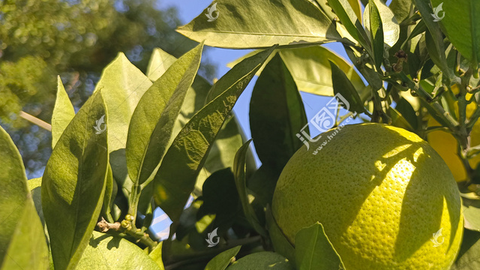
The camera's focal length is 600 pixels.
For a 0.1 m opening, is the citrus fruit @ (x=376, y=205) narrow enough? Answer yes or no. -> Yes
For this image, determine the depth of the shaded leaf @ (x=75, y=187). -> Close to 0.229 m.
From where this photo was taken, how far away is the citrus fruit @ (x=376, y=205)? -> Roughly 0.252 m.
